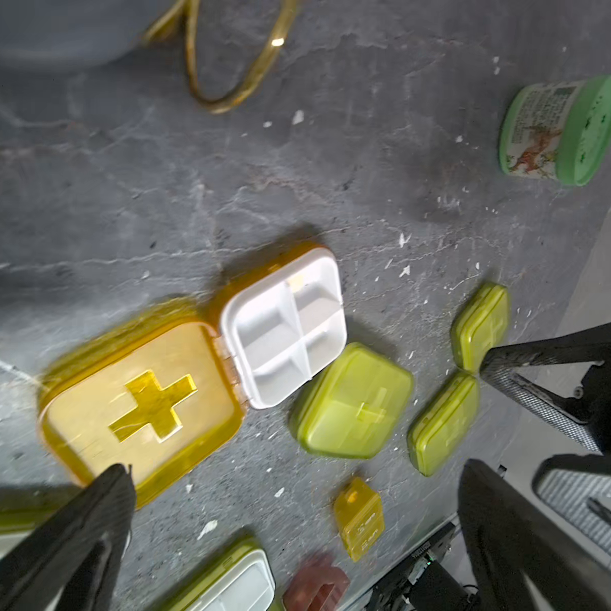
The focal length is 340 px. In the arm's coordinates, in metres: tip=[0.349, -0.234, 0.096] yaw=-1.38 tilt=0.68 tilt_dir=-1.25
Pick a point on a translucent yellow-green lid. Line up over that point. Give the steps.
Translucent yellow-green lid: at (480, 325)
Spot straight below the gripper: (187, 361)
Offset right in the picture ≈ 0.253 m
Offset up in the picture ≈ -0.058 m, ignoring height (the point only appears above the landing spot because of the viewpoint)
Picture right, in the arm's axes = (cos(yaw), sin(yaw)) = (cos(-1.38), sin(-1.38)) = (0.190, -0.982)
Picture up, in the arm's axes = (-sin(yaw), cos(yaw)) = (0.982, 0.190)
Move = offset right * picture right + offset up * picture up = 0.253 * (0.190, -0.982) + (-0.058) * (0.982, 0.190) = (-0.009, -0.259) m
Goal = tip + move = (0.349, -0.234) + (-0.009, -0.259) = (0.340, -0.493) m
Distance to move = sqrt((-0.009)^2 + (-0.259)^2) = 0.259 m
Lined up to begin with (within 0.02 m)? 0.259 >= 0.02, so no
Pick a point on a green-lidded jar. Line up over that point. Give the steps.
Green-lidded jar: at (562, 117)
Spot straight below the gripper: (187, 361)
Offset right in the picture ≈ 0.251 m
Offset up in the picture ≈ 0.096 m
Picture right, in the arm's axes = (cos(yaw), sin(yaw)) = (cos(-1.38), sin(-1.38)) = (0.190, -0.982)
Picture up, in the arm's axes = (-sin(yaw), cos(yaw)) = (0.982, 0.190)
Move = offset right * picture right + offset up * picture up = 0.251 * (0.190, -0.982) + 0.096 * (0.982, 0.190) = (0.142, -0.228) m
Goal = tip + move = (0.349, -0.234) + (0.142, -0.228) = (0.491, -0.462) m
Distance to move = sqrt(0.142^2 + (-0.228)^2) = 0.269 m
Lined up to begin with (within 0.02 m)? 0.269 >= 0.02, so no
